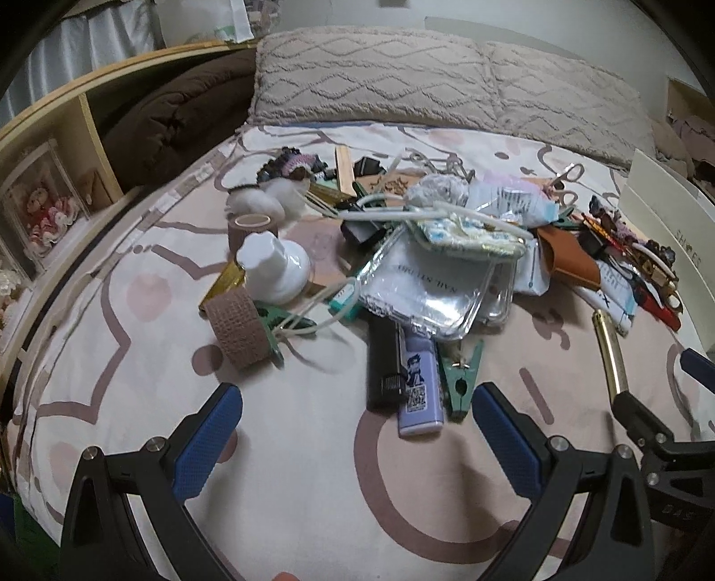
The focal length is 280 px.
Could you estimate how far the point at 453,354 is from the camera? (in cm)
About 15.0 cm.
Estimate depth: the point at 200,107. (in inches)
Close to 15.4 in.
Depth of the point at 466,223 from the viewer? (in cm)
The point at 466,223 sits about 16.3 cm away.
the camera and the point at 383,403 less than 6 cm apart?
no
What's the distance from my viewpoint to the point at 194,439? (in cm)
I'd say 6.8 cm.
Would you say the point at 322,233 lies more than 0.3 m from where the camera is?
no
